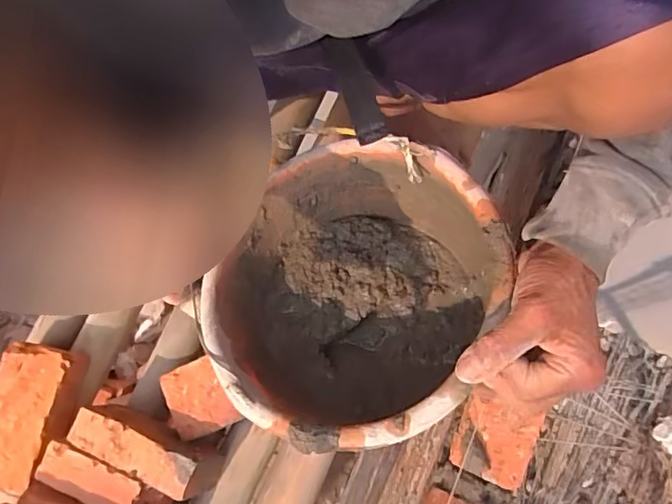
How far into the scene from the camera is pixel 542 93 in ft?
1.01

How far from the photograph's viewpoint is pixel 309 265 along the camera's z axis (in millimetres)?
544

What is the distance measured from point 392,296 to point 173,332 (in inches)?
11.42

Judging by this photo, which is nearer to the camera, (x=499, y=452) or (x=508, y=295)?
(x=508, y=295)

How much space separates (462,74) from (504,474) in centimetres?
44.0

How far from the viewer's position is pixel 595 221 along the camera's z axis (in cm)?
35.9

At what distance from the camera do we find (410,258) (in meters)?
0.54

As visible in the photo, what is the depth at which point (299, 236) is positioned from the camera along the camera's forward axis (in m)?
0.55

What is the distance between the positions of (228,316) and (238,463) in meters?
0.21

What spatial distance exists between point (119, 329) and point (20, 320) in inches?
87.32

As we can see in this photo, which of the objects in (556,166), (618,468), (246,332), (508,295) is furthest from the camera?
(618,468)

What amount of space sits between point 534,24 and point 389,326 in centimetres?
32.4

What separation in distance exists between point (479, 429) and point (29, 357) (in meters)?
0.52

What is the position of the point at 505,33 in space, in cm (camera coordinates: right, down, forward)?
(9.3, -11.9, 28.2)

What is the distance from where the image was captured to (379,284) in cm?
53.2

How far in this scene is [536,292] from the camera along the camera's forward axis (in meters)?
0.34

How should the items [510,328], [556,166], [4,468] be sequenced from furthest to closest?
[556,166] > [4,468] > [510,328]

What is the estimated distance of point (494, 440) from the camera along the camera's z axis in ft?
1.89

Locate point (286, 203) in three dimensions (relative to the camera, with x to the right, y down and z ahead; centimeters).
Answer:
(-5.0, -4.9, 52.7)

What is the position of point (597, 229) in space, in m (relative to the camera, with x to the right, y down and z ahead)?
(0.181, -0.016, 0.357)

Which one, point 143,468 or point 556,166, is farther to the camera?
point 556,166

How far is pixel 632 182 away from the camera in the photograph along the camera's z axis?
1.156 feet

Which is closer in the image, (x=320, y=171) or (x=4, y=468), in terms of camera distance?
(x=320, y=171)
